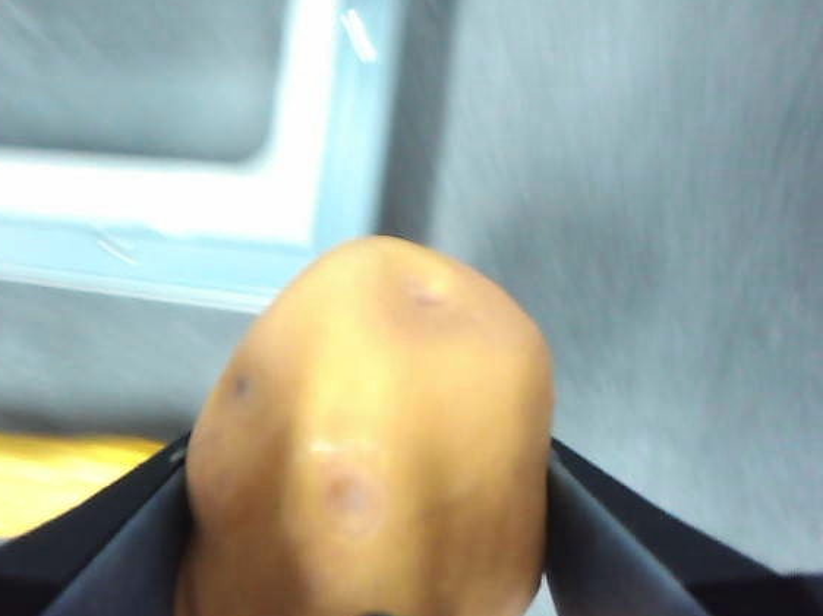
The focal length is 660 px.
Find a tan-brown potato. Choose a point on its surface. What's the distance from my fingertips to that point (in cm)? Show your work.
Where the fingertips would meet: at (365, 447), depth ≈ 13.4 cm
Tan-brown potato: at (369, 449), depth ≈ 8.6 cm
Forward = object depth − fingertip depth = 8.6 − 13.4 = -4.8 cm
Right of the fingertips ≈ 0.1 cm
Down from the fingertips ≈ -0.9 cm
Total distance = √(forward² + right² + down²) = √((-4.8)² + 0.1² + (-0.9)²) = 4.9 cm
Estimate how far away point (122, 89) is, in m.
0.276
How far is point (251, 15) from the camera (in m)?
0.264
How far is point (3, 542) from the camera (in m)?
0.265
